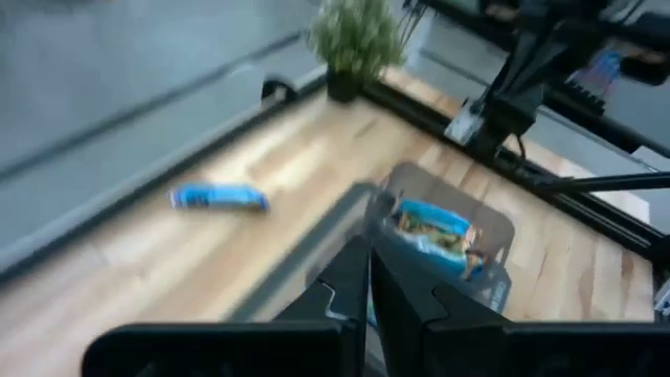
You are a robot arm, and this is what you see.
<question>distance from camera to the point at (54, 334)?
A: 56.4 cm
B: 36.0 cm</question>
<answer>B</answer>
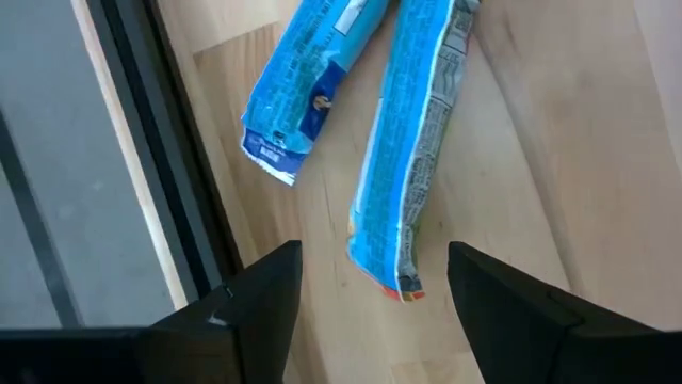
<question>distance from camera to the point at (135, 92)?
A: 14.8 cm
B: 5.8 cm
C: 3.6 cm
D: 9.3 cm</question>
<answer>A</answer>
